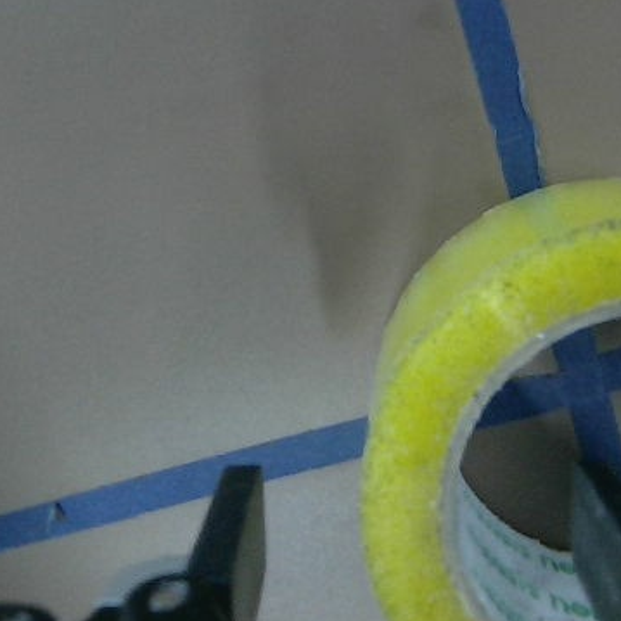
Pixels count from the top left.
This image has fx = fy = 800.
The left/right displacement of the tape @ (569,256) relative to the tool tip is 0.025 m to the right.
